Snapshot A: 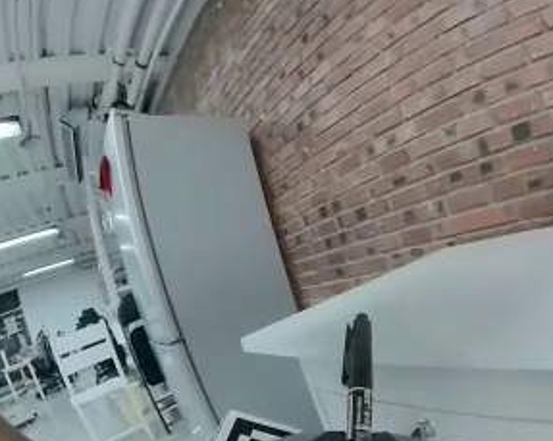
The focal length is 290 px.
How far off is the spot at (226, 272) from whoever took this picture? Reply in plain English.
The range from the camera to the spot at (226, 272) is 45.1 inches.
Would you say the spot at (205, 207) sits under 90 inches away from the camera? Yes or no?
yes
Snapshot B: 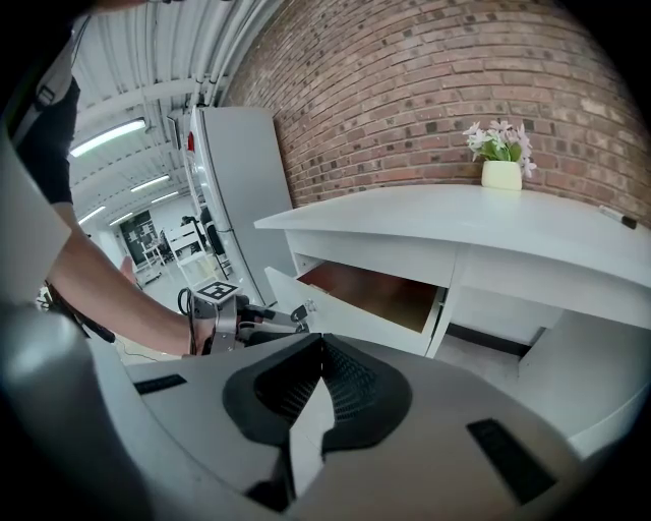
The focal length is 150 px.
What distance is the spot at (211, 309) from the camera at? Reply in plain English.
The depth of the spot at (211, 309) is 7.3 inches.
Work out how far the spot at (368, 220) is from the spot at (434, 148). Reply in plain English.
A string stretched from the spot at (368, 220) to the spot at (434, 148) would measure 26.0 inches.
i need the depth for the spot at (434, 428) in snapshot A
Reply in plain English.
The spot at (434, 428) in snapshot A is at a depth of 7.3 inches.
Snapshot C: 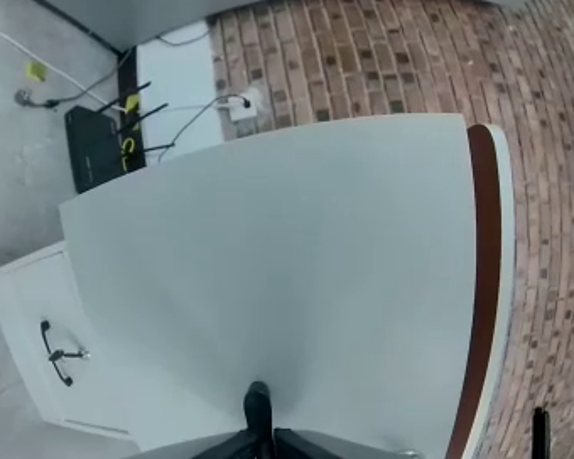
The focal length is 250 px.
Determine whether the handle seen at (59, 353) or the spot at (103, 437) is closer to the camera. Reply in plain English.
Checking the handle seen at (59, 353) against the spot at (103, 437), the one with less depth is the handle seen at (59, 353).
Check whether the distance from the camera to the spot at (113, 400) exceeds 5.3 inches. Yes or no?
yes
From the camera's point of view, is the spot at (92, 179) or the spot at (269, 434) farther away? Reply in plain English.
Ranking the spot at (269, 434) and the spot at (92, 179) by depth, the farther comes out as the spot at (92, 179).
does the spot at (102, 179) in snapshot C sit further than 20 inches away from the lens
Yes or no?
yes
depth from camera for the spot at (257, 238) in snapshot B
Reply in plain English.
Looking through the camera, the spot at (257, 238) in snapshot B is about 41.3 inches away.
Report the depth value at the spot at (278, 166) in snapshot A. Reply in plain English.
The spot at (278, 166) in snapshot A is at a depth of 52.7 inches.
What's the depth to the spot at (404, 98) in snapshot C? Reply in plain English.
The distance from the camera to the spot at (404, 98) in snapshot C is 31.7 inches.
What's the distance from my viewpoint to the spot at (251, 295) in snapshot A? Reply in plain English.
The spot at (251, 295) in snapshot A is at a depth of 46.1 inches.
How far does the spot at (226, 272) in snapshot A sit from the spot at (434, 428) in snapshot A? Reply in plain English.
A straight line from the spot at (434, 428) in snapshot A to the spot at (226, 272) in snapshot A would be 40.0 inches long.
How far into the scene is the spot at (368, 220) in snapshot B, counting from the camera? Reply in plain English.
The z-distance from the camera to the spot at (368, 220) in snapshot B is 5.0 inches.
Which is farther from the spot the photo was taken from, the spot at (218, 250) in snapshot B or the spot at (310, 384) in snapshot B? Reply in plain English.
Seen from the camera, of the spot at (218, 250) in snapshot B and the spot at (310, 384) in snapshot B the further one is the spot at (218, 250) in snapshot B.
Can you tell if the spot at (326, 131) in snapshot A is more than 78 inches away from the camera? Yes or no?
no
